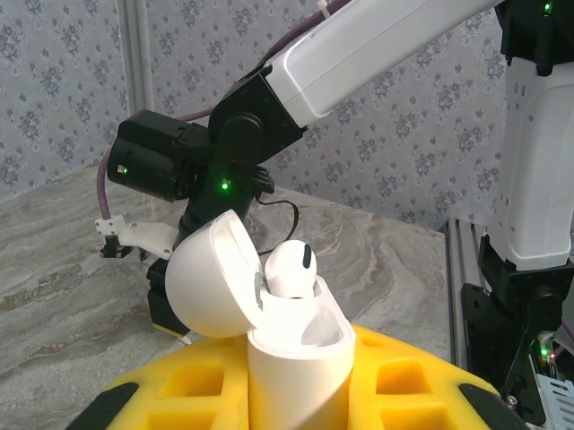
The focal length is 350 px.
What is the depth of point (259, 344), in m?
0.065
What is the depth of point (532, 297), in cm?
34.6
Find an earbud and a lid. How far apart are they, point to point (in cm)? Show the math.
Earbud: at (291, 264), depth ≈ 9.3 cm
Lid: at (213, 278), depth ≈ 6.0 cm
Gap across the image ≈ 1.3 cm
Depth gap = 9.3 − 6.0 = 3.3 cm
Distance = √(gap across the image² + depth gap²) = √(1.3² + 3.3²) = 3.5 cm
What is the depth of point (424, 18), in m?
0.239
